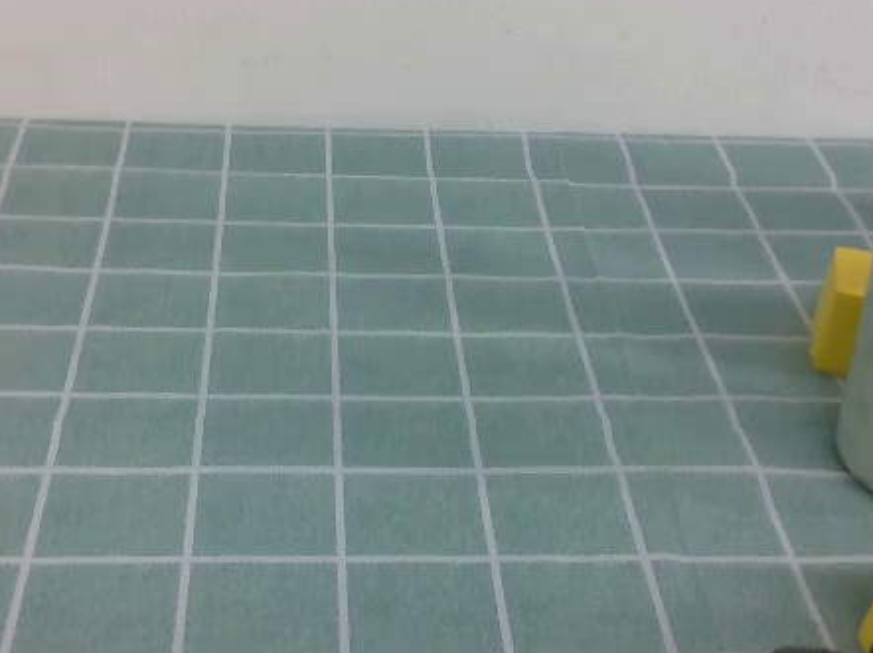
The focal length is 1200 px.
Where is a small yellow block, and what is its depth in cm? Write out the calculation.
Position in the image: (836, 320)
Opposite edges: (825, 372), (852, 248)
Size in the image = √((852 − 825)² + (372 − 248)²) = 127 px
Physical size ≈ 4.9 cm
Distance from the camera = focal length × physical size ÷ size in the image = 1200 × 4.9 ÷ 127 = 46.3 cm
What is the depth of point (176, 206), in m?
0.547
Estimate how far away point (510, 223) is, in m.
0.553
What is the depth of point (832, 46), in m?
0.608
